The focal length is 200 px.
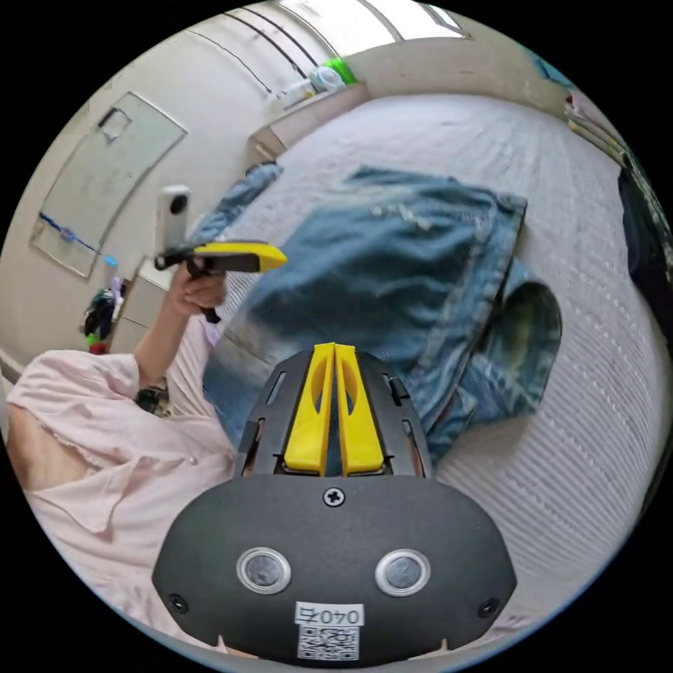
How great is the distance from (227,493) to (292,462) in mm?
24

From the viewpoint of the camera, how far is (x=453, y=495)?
4.2 centimetres

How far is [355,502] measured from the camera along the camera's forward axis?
4.2cm

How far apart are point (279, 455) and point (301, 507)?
2.2 centimetres

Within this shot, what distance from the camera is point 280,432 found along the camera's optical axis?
0.219ft

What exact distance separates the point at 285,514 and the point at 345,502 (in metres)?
0.02

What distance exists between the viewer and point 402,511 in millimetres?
39

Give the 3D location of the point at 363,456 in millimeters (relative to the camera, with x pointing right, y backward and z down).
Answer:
(9, -61, 37)

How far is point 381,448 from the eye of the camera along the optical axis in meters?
0.06

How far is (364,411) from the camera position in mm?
76

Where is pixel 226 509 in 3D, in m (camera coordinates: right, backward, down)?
(-0.030, -0.038, 0.045)

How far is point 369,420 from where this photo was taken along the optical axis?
73 mm

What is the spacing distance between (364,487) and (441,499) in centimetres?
2.3

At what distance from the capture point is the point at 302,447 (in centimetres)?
6.3

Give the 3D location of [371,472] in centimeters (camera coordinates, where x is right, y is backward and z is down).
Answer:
(1.1, -5.8, 4.2)

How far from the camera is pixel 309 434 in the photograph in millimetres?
67
